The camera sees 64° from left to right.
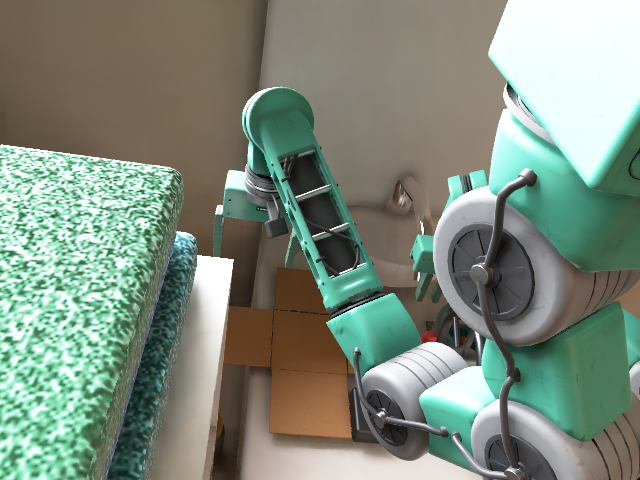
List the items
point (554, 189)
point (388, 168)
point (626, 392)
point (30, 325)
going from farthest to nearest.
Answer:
point (388, 168), point (626, 392), point (30, 325), point (554, 189)

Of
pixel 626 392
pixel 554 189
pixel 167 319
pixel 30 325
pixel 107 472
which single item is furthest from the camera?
pixel 167 319

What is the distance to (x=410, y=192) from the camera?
112.9 centimetres

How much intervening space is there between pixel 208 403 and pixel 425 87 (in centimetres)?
82.1

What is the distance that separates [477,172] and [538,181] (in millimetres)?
538

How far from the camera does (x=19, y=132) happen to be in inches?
48.79

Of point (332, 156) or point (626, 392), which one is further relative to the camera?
point (332, 156)

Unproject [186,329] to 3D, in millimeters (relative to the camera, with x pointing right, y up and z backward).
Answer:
(-142, -95, -546)

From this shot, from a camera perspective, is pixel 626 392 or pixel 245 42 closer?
pixel 626 392

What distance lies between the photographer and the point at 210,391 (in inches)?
19.47

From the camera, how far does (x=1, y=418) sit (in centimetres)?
26.9

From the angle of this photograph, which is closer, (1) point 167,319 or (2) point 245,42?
(1) point 167,319

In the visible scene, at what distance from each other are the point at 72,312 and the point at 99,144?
1053mm

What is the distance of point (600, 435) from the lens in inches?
14.61

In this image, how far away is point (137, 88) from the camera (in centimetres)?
117.8

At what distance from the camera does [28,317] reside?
12.59 inches

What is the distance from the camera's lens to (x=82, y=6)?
1.062 meters

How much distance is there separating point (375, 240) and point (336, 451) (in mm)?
470

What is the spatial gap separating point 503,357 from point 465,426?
9.8 cm

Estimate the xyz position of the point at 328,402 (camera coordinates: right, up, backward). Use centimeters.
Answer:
(1.6, -31.5, -99.5)

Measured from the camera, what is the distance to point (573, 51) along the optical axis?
273mm

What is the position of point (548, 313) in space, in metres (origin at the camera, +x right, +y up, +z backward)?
(0.147, -0.047, -0.331)

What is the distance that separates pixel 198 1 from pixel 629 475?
3.508 feet
